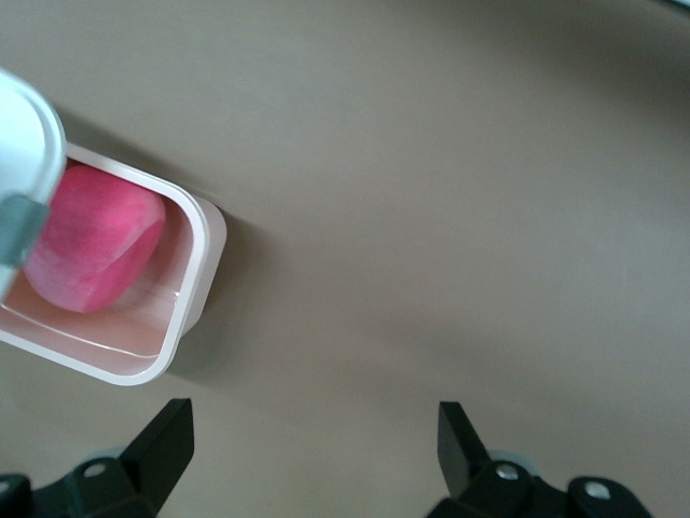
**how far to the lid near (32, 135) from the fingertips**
39.7 cm, roughly.

